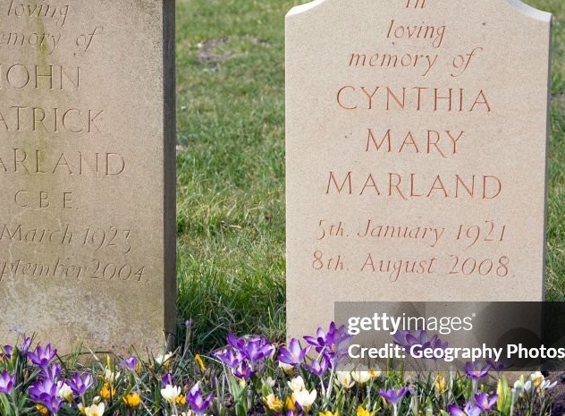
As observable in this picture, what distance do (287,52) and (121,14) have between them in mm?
587

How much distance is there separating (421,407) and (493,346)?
1.51 feet

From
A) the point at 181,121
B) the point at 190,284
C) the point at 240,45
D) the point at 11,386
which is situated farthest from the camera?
the point at 240,45

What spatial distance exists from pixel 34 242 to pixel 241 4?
6543 mm

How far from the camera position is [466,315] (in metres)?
3.72

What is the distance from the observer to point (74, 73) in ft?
12.2

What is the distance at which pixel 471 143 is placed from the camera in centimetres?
358

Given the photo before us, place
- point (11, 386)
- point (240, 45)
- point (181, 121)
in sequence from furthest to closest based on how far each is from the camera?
point (240, 45), point (181, 121), point (11, 386)

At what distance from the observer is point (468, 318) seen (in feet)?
12.2

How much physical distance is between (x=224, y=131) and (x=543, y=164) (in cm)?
326

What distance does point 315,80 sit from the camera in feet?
11.9

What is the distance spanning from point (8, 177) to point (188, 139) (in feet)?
8.77

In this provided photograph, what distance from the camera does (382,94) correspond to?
359cm

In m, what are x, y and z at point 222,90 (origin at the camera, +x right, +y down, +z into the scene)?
(-0.44, -0.85, 7.64)

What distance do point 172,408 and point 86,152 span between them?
99cm

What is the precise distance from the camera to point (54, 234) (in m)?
3.86

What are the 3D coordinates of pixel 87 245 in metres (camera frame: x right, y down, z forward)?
(-0.71, 0.14, 3.84)

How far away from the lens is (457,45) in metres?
3.52

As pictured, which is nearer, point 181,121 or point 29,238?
point 29,238

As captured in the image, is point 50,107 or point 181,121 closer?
point 50,107

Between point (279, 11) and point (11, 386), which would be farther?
point (279, 11)

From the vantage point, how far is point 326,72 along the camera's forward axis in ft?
11.8

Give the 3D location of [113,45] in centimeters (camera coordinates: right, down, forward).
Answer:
(-58, -56, 365)
